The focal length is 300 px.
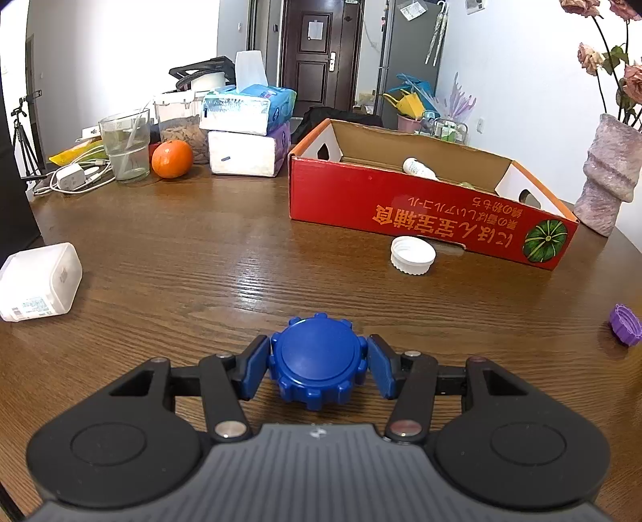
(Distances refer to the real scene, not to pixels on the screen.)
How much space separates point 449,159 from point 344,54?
4.32 meters

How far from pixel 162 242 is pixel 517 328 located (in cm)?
33.7

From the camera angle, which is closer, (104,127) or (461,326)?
(461,326)

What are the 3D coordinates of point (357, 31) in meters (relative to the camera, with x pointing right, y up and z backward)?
(0.550, 3.440, -3.340)

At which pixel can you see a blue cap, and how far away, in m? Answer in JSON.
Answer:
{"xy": [317, 361], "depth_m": 0.133}

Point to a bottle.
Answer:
[419, 169]

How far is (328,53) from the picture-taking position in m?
3.60

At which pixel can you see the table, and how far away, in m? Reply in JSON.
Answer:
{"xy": [181, 249], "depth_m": 0.261}

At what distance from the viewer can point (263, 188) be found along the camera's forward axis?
0.37 m

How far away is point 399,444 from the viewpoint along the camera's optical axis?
0.06 metres

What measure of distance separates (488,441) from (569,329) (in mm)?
260

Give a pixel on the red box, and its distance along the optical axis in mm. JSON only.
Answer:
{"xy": [421, 213], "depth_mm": 279}

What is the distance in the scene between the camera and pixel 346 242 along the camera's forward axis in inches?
11.37

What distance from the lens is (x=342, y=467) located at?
0.156 ft

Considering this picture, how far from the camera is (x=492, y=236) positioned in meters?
0.28

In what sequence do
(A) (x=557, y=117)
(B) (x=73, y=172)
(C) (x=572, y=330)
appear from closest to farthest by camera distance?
(C) (x=572, y=330) → (B) (x=73, y=172) → (A) (x=557, y=117)

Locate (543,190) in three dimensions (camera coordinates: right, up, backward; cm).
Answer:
(30.7, 10.6, -31.8)

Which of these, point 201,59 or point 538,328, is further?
point 201,59

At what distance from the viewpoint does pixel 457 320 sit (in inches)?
8.52

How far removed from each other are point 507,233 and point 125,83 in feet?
10.75

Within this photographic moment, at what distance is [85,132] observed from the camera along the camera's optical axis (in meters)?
0.41
